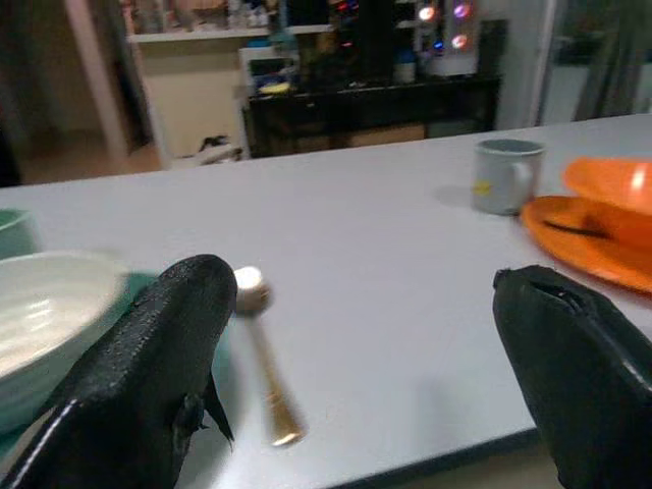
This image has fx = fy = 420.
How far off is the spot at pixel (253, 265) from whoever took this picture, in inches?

16.3in

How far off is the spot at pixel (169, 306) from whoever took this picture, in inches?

2.9in

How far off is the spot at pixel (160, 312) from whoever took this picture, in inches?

2.8in

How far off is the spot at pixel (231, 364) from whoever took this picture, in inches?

11.4in

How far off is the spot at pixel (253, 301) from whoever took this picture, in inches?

13.5in

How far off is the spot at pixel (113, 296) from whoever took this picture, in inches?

9.4in

